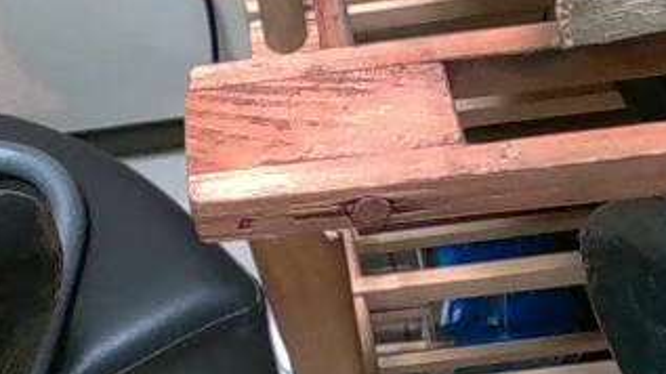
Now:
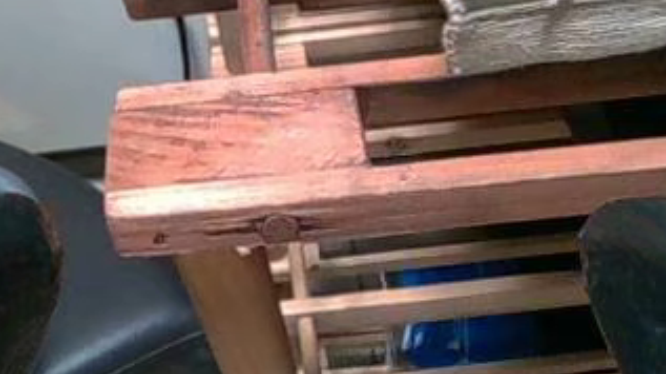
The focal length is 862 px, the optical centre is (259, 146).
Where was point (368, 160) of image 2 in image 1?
[463, 138]
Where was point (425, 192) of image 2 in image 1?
[528, 170]
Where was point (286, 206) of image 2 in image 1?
[380, 188]
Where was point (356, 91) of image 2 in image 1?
[444, 65]
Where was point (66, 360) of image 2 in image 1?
[107, 340]
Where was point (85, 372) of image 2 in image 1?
[127, 353]
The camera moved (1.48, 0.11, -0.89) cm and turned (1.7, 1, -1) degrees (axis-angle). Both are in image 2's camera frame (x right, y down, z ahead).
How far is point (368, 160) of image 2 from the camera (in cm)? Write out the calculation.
Match in image 1: (463, 138)
Lens distortion: small
With the camera's turn undone = (463, 138) rotated by (-1.7, -1, 1) degrees = (447, 167)
Disparity in x = 447 - 368 = 79 px
Pixels from centre = 447 - 259 = 188 px
Depth = (focal length * move right - pixels from centre * move ahead) / disparity = (862 * 1.48 - 188 * (-0.89)) / 79 = (1275.76 - (-167.32)) / 79 = 1443.08 / 79 = 18.3 cm
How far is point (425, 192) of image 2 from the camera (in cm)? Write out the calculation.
Match in image 1: (528, 170)
Lens distortion: small
With the camera's turn undone = (528, 170) rotated by (-1.7, -1, 1) degrees = (511, 200)
Disparity in x = 511 - 425 = 86 px
Pixels from centre = 511 - 259 = 252 px
Depth = (focal length * move right - pixels from centre * move ahead) / disparity = (862 * 1.48 - 252 * (-0.89)) / 86 = (1275.76 - (-224.28)) / 86 = 1500.04 / 86 = 17.4 cm
